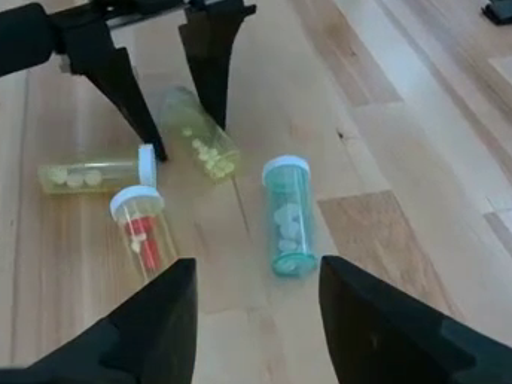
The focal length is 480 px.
### Jaw opening for the pale teal pill bottle at (286, 174)?
2.3 centimeters.

### Please estimate the real-world length of the pale teal pill bottle at (286, 174), taking its longest visible dimension.
6.3 centimeters.

### What's the distance from my viewpoint to the yellowish bottle at (107, 173)?
27.3 centimeters.

### The pale teal pill bottle at (286, 174) — depth?
25.8 centimeters.

